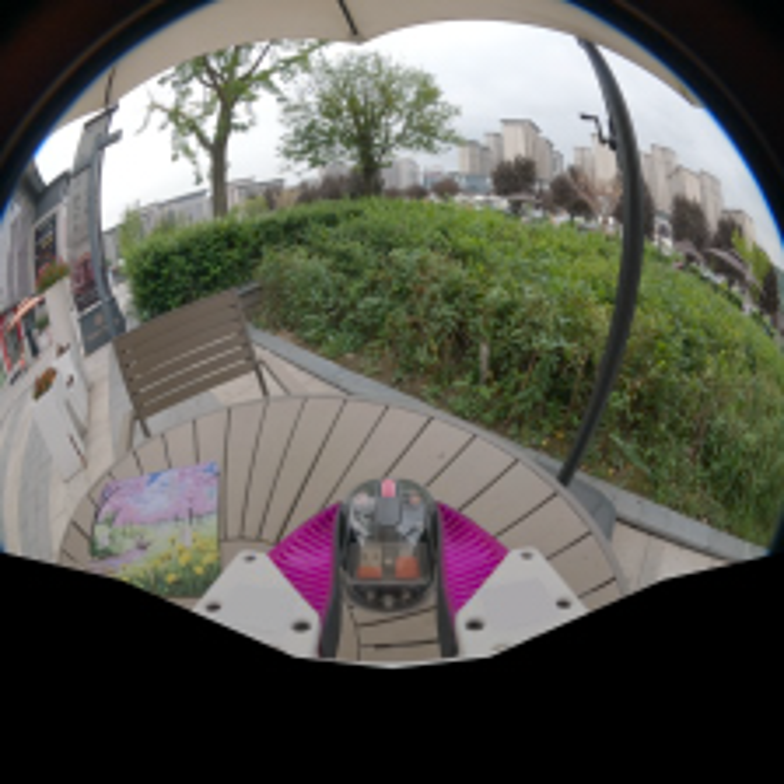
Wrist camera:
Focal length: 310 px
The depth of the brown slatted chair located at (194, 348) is 845 millimetres.
